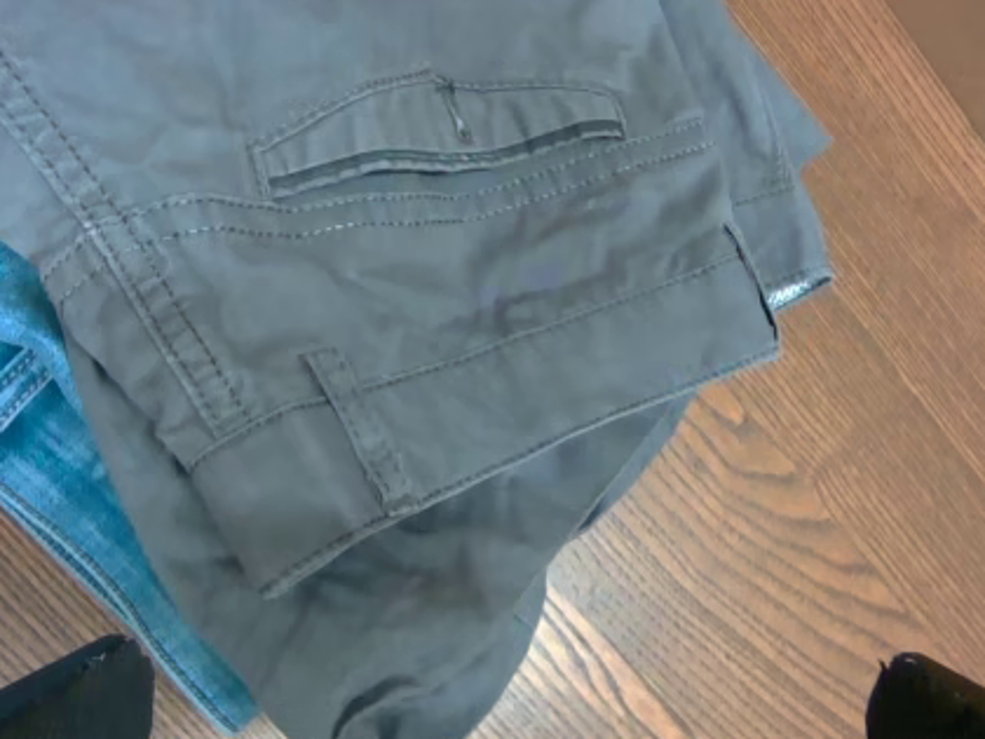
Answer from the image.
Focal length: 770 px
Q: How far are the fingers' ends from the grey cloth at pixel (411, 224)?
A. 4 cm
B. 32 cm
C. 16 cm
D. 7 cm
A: C.
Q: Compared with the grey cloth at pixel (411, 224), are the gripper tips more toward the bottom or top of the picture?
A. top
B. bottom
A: B.
